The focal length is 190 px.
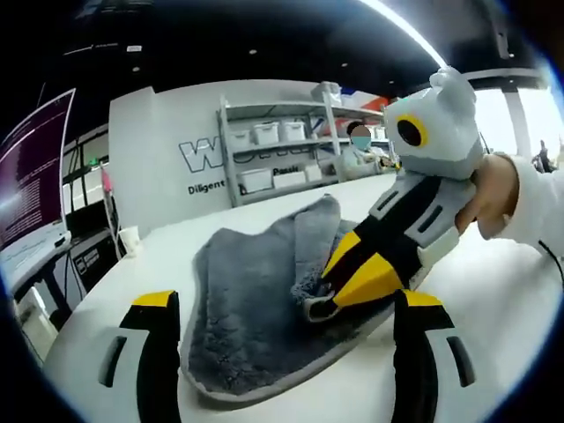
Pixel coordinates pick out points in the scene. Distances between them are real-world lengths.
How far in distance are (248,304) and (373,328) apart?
128 mm

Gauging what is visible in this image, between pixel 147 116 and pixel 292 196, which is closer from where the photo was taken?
pixel 292 196

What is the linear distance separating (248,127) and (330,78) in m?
2.024

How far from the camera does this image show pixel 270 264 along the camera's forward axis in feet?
0.889

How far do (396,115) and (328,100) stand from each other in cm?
281.9

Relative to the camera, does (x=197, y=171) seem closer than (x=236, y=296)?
No

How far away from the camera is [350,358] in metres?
0.101

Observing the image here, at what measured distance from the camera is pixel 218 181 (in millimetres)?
2514

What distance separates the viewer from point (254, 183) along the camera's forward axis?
2.361 m

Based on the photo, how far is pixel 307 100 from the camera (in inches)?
117.78

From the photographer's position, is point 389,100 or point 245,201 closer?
point 245,201

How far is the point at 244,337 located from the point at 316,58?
3.405 meters

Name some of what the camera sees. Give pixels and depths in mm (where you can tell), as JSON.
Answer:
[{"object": "white desk", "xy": [493, 308]}, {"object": "grey towel", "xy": [256, 300], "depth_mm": 188}]

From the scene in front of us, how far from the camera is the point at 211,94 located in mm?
2291

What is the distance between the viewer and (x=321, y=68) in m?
2.554

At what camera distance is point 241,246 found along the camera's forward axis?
0.334 metres

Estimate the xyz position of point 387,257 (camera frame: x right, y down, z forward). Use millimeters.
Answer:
(68, 31, 109)

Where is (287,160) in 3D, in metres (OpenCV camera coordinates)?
(0.034, -0.814, 2.935)
